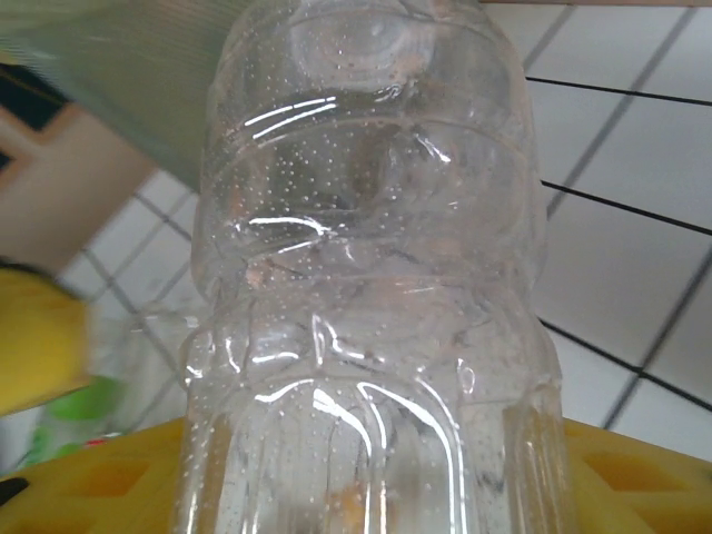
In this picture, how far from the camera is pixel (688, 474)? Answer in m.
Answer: I'd say 0.063 metres.
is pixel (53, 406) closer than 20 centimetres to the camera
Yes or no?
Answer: No.
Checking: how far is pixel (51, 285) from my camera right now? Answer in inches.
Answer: 6.9 inches from the camera.
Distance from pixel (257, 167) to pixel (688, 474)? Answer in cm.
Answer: It comes to 9.0 centimetres.
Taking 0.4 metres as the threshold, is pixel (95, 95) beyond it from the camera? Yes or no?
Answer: No.
